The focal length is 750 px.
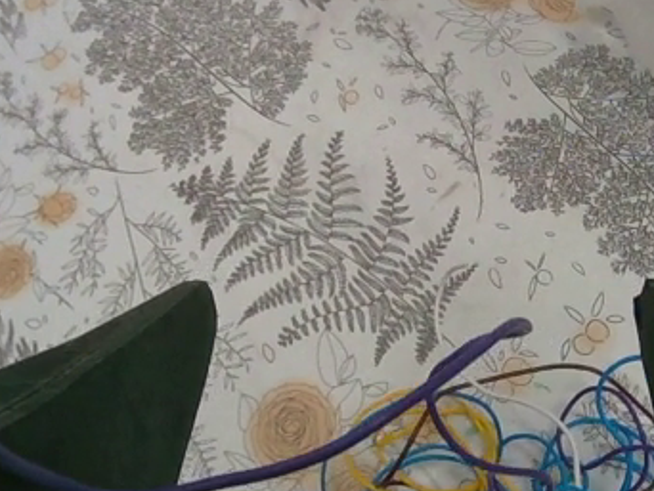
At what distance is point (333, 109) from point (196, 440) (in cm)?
16.6

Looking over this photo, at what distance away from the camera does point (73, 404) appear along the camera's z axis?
9.8cm

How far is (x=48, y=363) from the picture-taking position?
10.5cm

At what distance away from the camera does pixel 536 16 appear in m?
0.354

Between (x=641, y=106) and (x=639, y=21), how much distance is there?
4.8 cm

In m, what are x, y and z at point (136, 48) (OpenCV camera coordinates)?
(-0.103, -0.108, 0.424)

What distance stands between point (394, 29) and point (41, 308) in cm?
22.2

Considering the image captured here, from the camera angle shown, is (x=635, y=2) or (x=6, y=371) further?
(x=635, y=2)

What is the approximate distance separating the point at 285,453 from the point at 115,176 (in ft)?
0.556

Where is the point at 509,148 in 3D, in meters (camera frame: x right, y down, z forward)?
(0.084, -0.045, 0.337)

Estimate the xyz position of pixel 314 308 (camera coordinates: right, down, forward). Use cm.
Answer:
(-0.5, 2.8, 34.3)

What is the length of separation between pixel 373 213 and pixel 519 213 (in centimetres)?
6.7

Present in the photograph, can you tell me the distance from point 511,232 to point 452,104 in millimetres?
71

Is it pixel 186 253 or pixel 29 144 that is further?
pixel 29 144

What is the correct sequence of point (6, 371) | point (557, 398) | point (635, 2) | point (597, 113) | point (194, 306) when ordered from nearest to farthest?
point (6, 371)
point (194, 306)
point (635, 2)
point (557, 398)
point (597, 113)

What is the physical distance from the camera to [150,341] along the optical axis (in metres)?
0.122

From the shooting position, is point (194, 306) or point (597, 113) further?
point (597, 113)

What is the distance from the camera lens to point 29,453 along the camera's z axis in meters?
0.089

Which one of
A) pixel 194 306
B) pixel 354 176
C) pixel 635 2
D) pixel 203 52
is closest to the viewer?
pixel 194 306

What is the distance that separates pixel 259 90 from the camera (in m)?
0.389

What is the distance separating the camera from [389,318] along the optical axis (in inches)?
13.01

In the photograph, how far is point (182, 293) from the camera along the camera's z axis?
140 mm

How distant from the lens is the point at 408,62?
1.207ft
